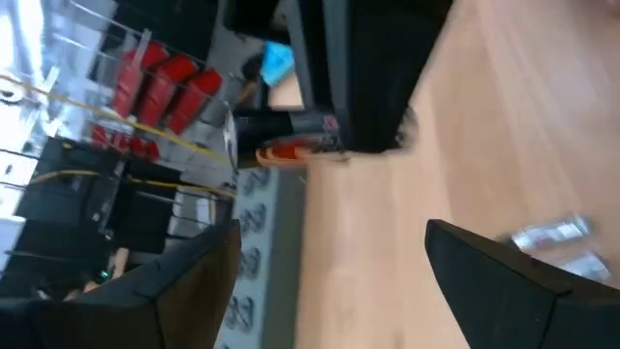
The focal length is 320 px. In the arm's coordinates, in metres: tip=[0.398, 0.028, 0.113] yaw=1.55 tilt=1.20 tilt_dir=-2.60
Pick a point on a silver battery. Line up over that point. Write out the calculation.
Silver battery: pixel (537, 237)
Where the gripper would land: (510, 281)
Error right in the picture ≈ 0.022 m
Error up in the picture ≈ 0.016 m
Picture right, in the arm's axes = (cos(yaw), sin(yaw)) = (cos(1.55), sin(1.55)) = (0.021, 1.000)
Picture up, in the arm's axes = (-sin(yaw), cos(yaw)) = (-1.000, 0.021)
Move = error right · picture right + error up · picture up = 0.022 · (0.021, 1.000) + 0.016 · (-1.000, 0.021) = (-0.016, 0.022) m
Goal = tip + move = (0.398, 0.028) + (-0.016, 0.022) = (0.382, 0.050) m
Length of the move = √((-0.016)² + 0.022²) = 0.027 m
Already lined up (within 0.02 m)? 0.027 ≥ 0.02, so no
